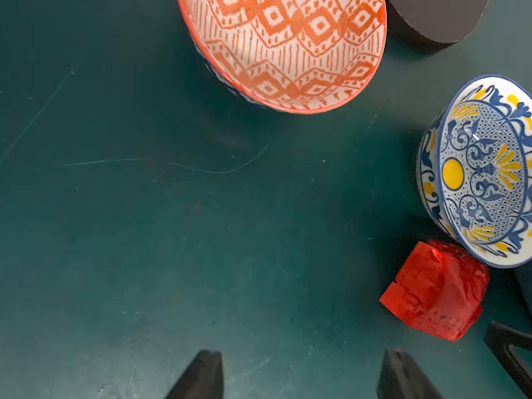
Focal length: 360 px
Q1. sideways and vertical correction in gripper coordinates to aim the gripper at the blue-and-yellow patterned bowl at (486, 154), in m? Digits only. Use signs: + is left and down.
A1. -0.139, 0.026

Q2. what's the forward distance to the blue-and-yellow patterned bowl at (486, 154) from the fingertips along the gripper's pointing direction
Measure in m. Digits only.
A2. 0.191

